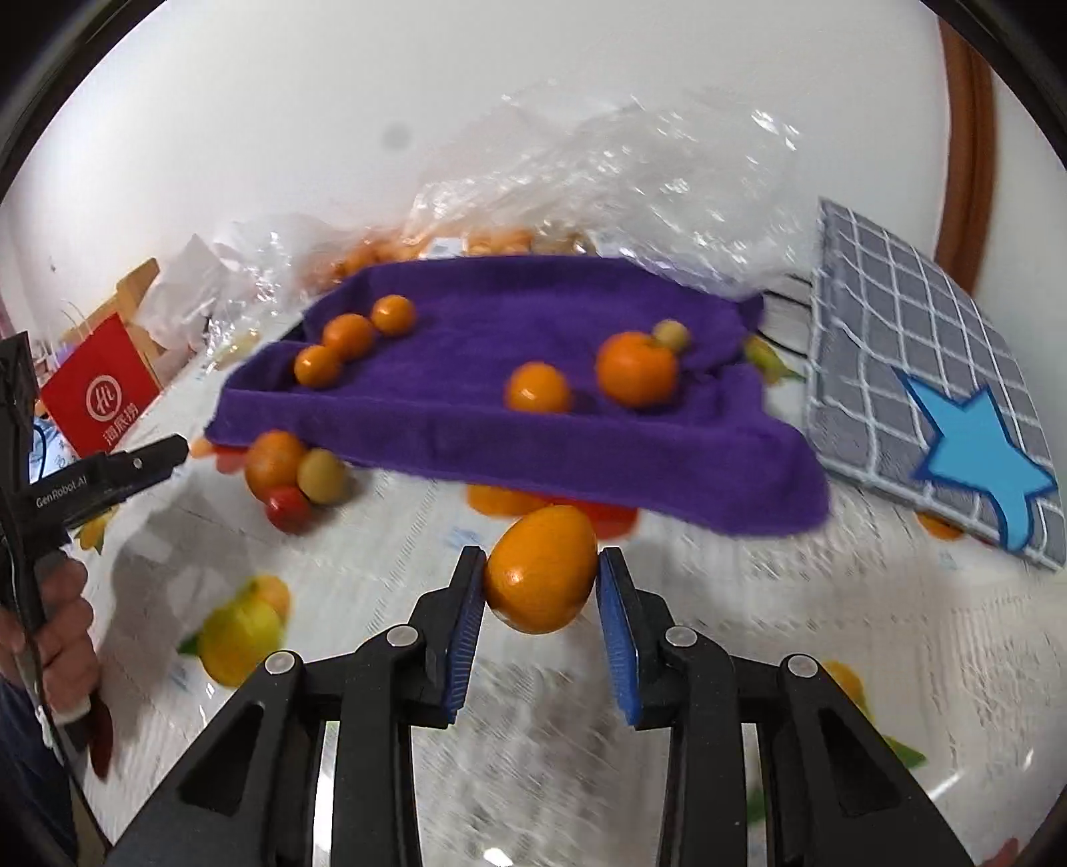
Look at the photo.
far object the orange vs the purple towel - The purple towel.
object width the orange - 3.1 centimeters.
Euclidean the purple towel at (506, 427)–the orange at (542, 567) - 8.3 centimeters.
